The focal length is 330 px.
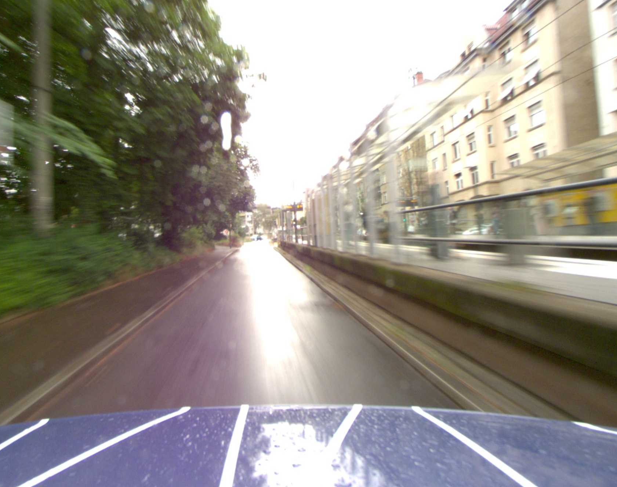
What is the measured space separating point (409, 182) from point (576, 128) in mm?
16522

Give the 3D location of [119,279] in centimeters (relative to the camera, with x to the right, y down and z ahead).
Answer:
(-620, 118, 989)

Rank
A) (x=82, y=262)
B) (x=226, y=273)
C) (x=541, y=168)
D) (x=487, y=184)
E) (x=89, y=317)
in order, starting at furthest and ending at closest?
(x=487, y=184) > (x=541, y=168) > (x=226, y=273) > (x=82, y=262) > (x=89, y=317)

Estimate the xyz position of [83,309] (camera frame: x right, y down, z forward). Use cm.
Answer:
(-528, 155, 696)

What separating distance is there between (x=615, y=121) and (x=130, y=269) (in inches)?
1123

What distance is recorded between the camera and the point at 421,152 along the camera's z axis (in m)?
42.6

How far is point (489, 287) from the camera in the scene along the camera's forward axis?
4.55 m

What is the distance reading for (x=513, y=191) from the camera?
1299 inches

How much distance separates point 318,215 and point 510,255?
969cm

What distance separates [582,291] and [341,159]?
624 centimetres

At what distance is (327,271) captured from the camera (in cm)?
1103

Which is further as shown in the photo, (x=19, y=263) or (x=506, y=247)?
(x=19, y=263)

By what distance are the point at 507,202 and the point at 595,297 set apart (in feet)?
110

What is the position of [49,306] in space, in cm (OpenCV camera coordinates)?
(-535, 130, 600)

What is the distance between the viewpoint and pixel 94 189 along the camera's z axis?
10.3m

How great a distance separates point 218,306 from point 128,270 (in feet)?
18.1

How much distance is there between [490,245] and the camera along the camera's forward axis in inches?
147

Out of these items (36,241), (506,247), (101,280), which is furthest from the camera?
(101,280)

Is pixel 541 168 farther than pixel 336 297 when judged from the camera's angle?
Yes

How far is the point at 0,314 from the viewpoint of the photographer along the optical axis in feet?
14.9

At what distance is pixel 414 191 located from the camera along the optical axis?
4280 centimetres

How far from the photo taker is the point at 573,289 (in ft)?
14.0

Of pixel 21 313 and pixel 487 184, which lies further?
pixel 487 184
